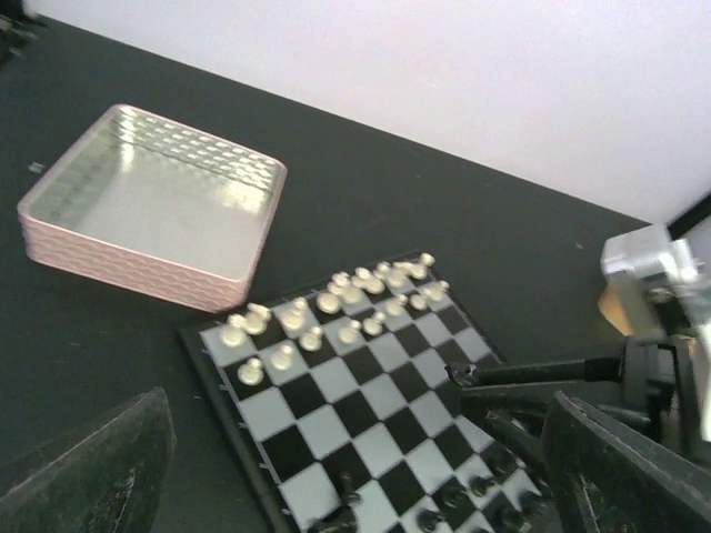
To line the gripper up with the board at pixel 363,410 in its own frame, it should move 0.2cm right and 18.3cm down.
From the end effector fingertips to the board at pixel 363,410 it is 26.8cm.
